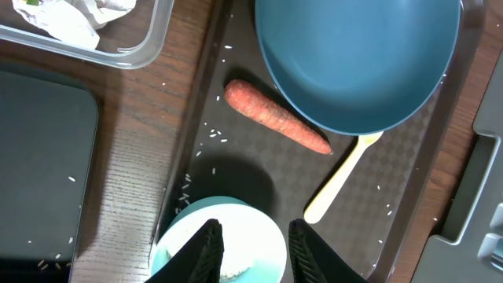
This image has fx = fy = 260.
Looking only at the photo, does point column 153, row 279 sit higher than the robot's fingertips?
No.
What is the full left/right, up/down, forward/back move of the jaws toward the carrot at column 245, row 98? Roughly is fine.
Looks like 6mm left, 8mm up and 145mm forward.
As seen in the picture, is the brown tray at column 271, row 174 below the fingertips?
No.
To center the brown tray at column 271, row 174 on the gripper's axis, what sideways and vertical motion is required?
Shift 20mm right and 77mm down.
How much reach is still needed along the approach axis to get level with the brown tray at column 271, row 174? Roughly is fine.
156mm or so.
